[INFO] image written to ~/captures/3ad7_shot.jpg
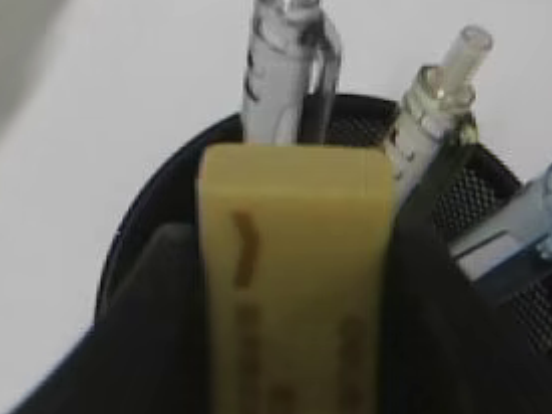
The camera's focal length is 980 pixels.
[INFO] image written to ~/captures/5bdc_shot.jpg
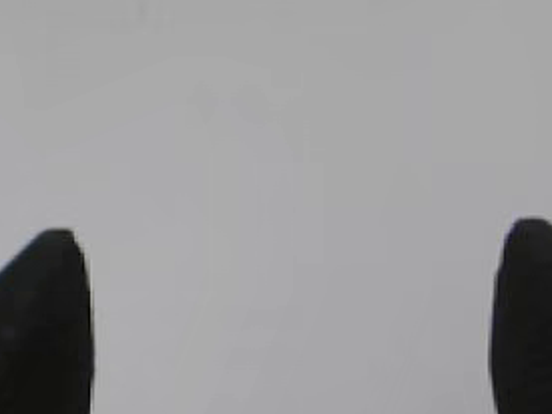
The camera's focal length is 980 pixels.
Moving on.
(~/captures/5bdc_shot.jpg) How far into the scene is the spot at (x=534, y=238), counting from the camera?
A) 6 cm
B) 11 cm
B)

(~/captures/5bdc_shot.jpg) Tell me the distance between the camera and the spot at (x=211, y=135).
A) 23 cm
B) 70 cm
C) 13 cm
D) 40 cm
D)

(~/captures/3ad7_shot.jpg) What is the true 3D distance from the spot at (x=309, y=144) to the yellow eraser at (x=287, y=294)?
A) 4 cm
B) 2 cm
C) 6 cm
C)

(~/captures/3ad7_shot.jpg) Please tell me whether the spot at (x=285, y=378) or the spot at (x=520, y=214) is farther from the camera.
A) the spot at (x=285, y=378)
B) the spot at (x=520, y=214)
B)

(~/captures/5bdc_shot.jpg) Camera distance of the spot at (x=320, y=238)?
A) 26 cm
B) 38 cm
B)

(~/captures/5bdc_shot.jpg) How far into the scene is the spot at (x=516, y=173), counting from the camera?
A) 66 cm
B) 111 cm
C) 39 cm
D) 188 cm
C)

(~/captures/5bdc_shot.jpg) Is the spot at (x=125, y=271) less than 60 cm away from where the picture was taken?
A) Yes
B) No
A)

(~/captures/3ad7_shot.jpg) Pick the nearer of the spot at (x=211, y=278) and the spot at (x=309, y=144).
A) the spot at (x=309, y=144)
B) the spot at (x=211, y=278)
B)

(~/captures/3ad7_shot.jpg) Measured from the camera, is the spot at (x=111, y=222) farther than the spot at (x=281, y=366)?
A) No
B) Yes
B)

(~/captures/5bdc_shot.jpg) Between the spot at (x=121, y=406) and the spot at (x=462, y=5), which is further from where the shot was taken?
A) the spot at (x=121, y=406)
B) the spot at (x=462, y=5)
B)

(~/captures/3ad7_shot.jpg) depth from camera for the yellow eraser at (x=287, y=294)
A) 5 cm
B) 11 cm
B)

